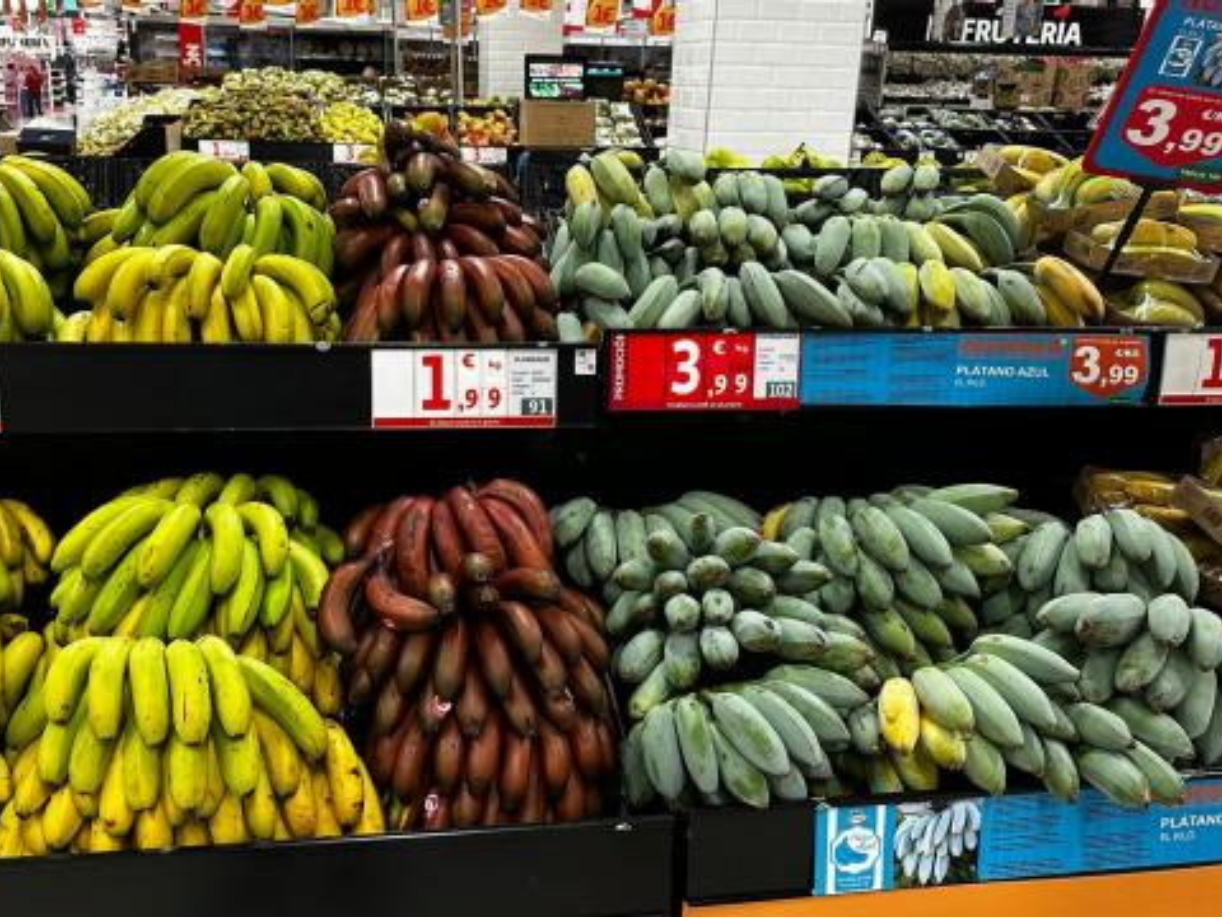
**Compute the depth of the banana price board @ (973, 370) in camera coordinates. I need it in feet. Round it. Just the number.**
5

